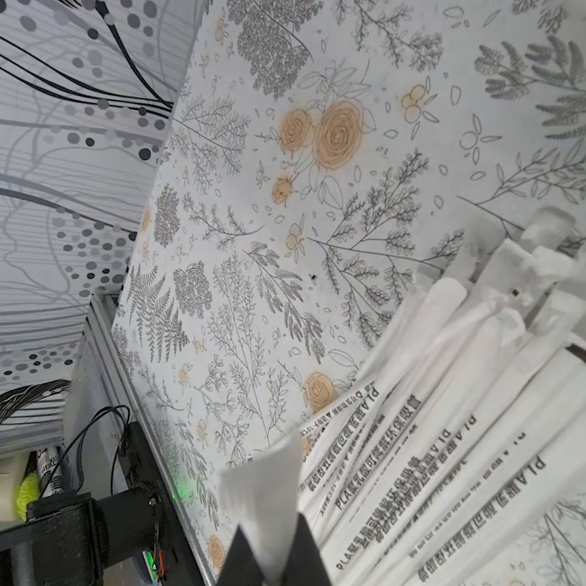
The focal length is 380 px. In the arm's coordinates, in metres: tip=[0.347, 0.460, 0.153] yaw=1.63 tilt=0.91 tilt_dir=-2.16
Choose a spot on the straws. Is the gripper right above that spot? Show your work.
Straws: at (467, 426)
Where the gripper would land: (462, 440)
Gap right in the image ≈ 0.002 m
Gap up in the image ≈ 0.007 m
Image right, in the arm's axes = (cos(yaw), sin(yaw)) = (cos(1.63), sin(1.63)) = (-0.059, 0.998)
Image up, in the arm's axes = (-sin(yaw), cos(yaw)) = (-0.998, -0.059)
Move = gap right * image right + gap up * image up = 0.002 * (-0.059, 0.998) + 0.007 * (-0.998, -0.059) = (-0.007, 0.002) m
Goal = tip + move = (0.347, 0.460) + (-0.007, 0.002) = (0.340, 0.462) m
Distance to move = sqrt((-0.007)^2 + 0.002^2) = 0.007 m
Lined up (within 0.02 m)? 0.007 < 0.02, so yes
